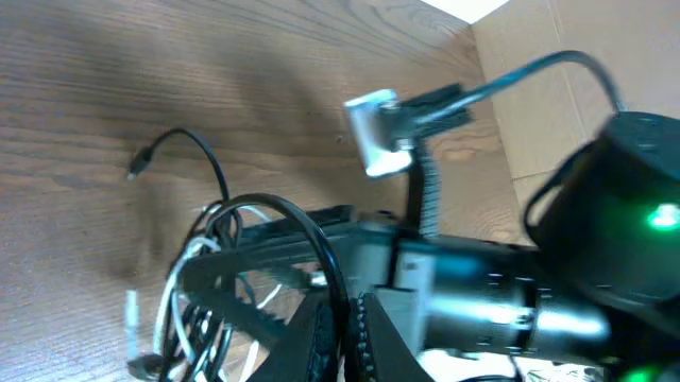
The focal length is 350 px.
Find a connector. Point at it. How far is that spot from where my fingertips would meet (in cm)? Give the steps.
Where the fingertips would meet: pixel (339, 313), depth ~ 9.5 cm
Connector: pixel (140, 162), depth ~ 30.9 cm
Ahead = object depth - fingertip depth = 30.9 - 9.5 = 21.4 cm
Right of the fingertips ~ -18.1 cm
Down from the fingertips ~ -6.0 cm
Distance = sqrt(ahead**2 + right**2 + down**2) = sqrt(21.4**2 + (-18.1)**2 + (-6.0)**2) = 28.7 cm
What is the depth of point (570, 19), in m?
0.71
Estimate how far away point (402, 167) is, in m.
0.15
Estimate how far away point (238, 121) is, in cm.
38.5
